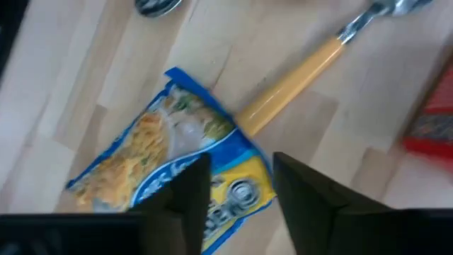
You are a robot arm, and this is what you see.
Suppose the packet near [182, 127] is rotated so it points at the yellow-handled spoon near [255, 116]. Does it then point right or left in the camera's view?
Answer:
Right.
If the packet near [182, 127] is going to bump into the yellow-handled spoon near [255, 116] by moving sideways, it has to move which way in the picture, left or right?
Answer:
Right.
